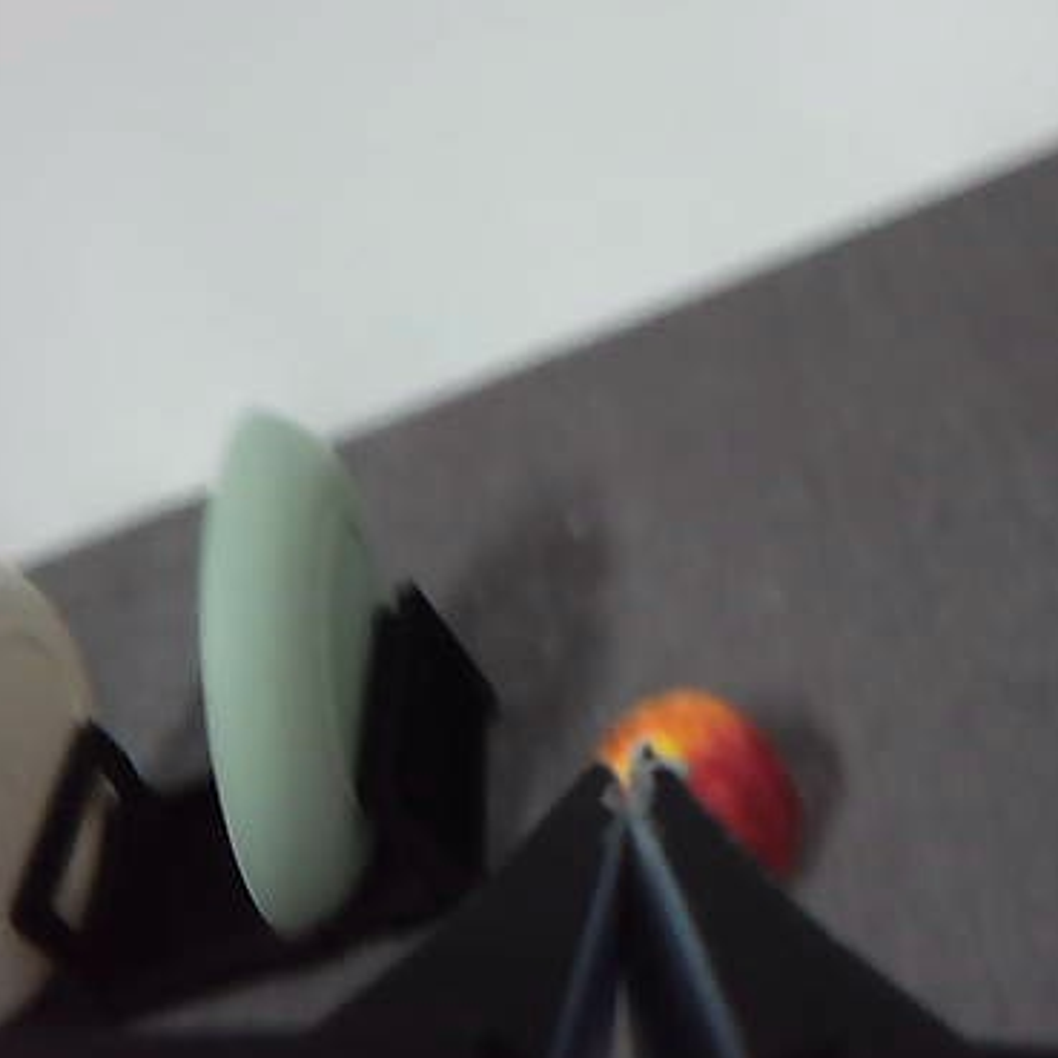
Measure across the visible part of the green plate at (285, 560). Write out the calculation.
True span: about 17.8 cm
Opposite edges: (289, 422), (289, 933)
Span in the image = 933 - 422 = 511 px
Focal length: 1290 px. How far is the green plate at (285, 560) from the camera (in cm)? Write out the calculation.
Depth = focal length * true span / span in the image = 1290 * 17.8 / 511 = 44.9 cm
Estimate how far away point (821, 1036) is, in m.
0.08
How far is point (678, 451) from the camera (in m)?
0.68
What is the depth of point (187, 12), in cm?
66.8
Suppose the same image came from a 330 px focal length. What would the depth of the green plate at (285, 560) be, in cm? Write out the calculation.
Depth = focal length * true span / span in the image = 330 * 17.8 / 511 = 11.5 cm
